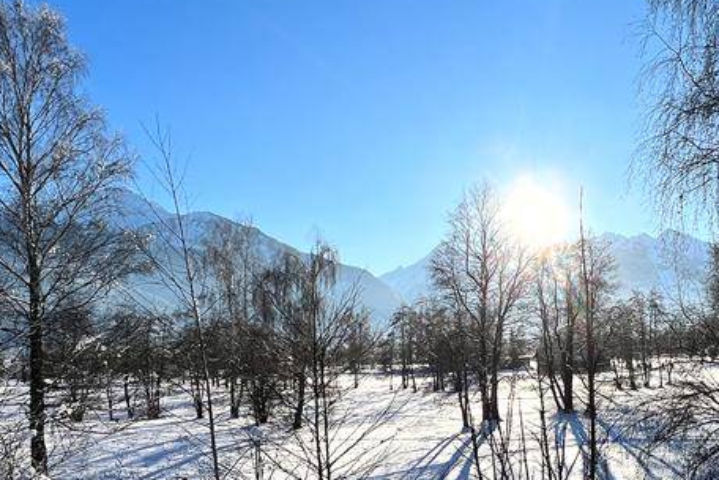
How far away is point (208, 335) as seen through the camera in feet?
56.7

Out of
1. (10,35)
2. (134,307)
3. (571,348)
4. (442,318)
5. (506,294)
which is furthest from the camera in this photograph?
(442,318)

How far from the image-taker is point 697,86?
3.54 m

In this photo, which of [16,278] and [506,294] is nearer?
[16,278]

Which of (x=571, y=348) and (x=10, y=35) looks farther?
(x=10, y=35)

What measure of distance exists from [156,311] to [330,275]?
260 cm

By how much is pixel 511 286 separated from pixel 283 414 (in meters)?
12.9

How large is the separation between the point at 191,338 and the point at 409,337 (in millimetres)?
24141

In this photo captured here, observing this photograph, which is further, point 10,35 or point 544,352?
point 10,35

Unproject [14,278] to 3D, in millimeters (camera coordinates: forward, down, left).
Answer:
(10734, 851, 5601)

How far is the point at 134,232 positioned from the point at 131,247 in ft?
1.17

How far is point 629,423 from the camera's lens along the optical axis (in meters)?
3.05

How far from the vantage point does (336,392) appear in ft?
21.7

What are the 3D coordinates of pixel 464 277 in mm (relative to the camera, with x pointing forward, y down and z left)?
(19573, 1428, -3877)

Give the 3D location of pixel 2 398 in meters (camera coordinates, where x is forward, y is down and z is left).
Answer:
(6.26, 1.71, 3.53)

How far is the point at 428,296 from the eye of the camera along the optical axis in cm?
2426

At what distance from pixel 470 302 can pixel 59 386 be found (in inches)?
552

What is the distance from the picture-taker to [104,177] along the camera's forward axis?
38.5ft

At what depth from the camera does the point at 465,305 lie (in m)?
18.3

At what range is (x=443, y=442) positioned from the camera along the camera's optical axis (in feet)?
56.2

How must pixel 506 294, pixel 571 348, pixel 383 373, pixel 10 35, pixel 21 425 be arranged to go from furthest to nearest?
pixel 383 373, pixel 506 294, pixel 10 35, pixel 21 425, pixel 571 348

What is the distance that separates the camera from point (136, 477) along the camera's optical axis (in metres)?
13.1

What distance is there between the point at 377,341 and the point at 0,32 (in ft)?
31.8
